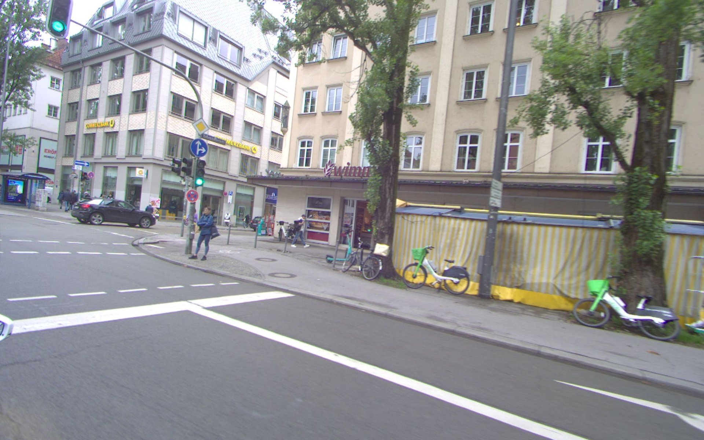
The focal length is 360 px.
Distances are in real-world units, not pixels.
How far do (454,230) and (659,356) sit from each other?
5.46 meters

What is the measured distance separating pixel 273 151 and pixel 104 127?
53.1 feet

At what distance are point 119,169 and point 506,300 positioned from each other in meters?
35.5

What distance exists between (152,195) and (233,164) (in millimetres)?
8802

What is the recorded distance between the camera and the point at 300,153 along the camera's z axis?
22.1 meters

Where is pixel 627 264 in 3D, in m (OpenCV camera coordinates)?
(5.96, 0.71, 7.87)

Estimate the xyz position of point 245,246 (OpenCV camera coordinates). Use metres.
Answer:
(-5.19, 0.76, 17.41)

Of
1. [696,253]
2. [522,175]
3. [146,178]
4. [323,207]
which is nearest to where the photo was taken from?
[696,253]

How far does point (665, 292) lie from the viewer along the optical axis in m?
7.65

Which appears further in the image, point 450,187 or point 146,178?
point 146,178

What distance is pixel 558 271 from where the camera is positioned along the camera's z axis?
29.0 feet

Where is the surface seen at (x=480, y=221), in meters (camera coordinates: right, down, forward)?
(3.58, -0.22, 10.21)

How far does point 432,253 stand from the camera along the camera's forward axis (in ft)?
35.5

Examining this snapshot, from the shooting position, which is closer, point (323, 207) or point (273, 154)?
point (323, 207)

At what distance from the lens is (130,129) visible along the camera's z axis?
32.0 metres

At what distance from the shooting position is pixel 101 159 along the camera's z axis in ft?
113

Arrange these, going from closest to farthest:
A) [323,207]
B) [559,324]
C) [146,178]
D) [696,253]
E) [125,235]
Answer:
[559,324]
[696,253]
[125,235]
[323,207]
[146,178]

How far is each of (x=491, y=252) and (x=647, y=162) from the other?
364 cm

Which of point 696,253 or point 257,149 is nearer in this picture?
point 696,253

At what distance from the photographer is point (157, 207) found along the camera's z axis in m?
30.8

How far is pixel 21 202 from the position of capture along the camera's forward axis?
3003cm

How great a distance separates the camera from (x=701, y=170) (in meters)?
12.5

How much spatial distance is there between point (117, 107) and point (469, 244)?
36810 millimetres
